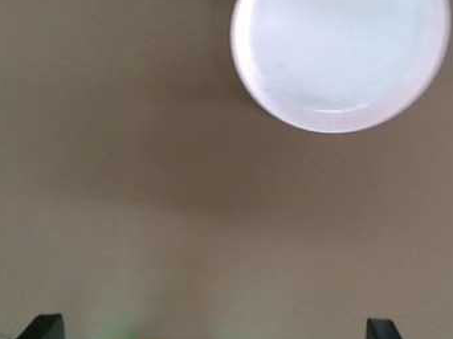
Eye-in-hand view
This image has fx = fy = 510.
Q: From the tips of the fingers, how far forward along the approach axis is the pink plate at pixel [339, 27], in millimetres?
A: About 309 millimetres.
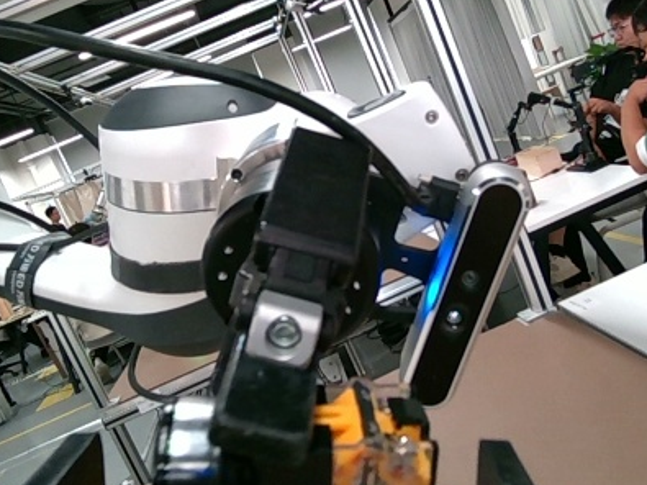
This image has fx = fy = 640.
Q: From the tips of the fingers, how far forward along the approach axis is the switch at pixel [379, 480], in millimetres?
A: About 29 millimetres.
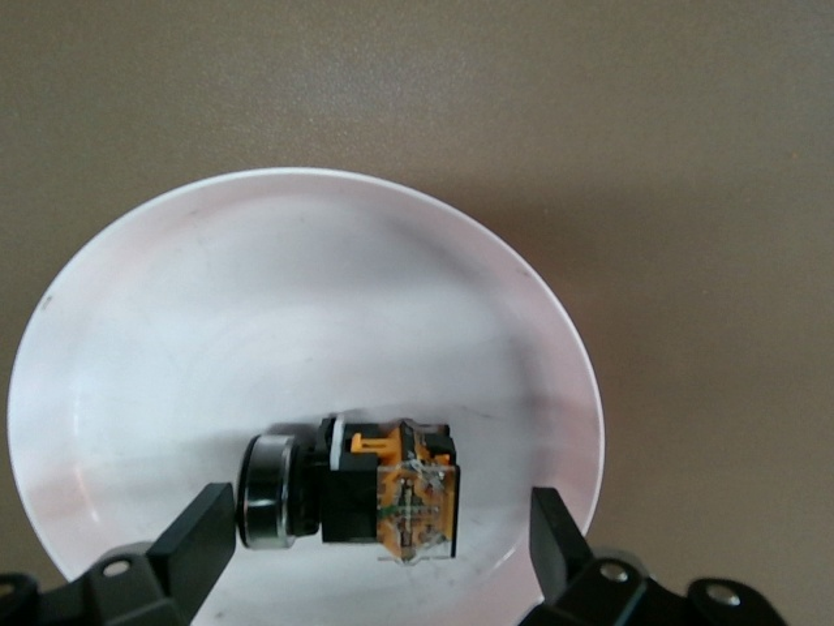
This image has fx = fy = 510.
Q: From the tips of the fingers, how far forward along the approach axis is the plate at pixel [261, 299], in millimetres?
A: About 6 millimetres.
